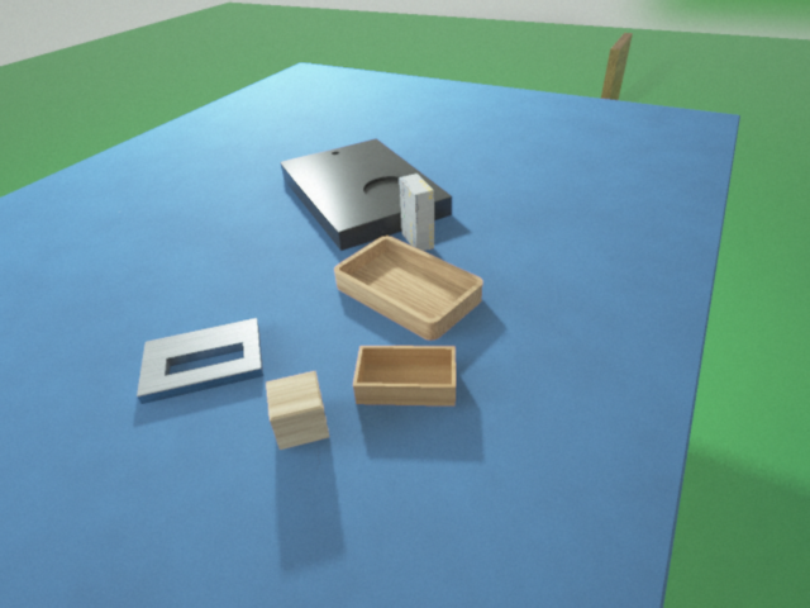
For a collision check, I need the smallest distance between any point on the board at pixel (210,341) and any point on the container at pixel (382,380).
7.3 cm

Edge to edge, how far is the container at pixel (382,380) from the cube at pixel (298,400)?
2.2 cm

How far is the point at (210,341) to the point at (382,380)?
14.3 cm

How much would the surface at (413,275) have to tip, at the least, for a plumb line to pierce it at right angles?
0 degrees

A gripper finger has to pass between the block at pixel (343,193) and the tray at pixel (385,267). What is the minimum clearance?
2.7 cm

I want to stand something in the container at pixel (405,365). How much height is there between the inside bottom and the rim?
1.8 cm

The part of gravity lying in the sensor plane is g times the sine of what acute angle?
50 degrees

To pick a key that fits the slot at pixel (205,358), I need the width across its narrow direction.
2.0 cm

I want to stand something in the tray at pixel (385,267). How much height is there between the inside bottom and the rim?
1.5 cm

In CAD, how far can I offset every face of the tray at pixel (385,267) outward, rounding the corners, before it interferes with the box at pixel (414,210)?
1.6 cm

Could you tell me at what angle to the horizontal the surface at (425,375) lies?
0 degrees

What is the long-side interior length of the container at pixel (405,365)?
6.5 cm

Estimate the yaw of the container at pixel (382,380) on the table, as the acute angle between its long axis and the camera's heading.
84 degrees

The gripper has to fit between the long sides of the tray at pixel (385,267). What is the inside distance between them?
6.3 cm

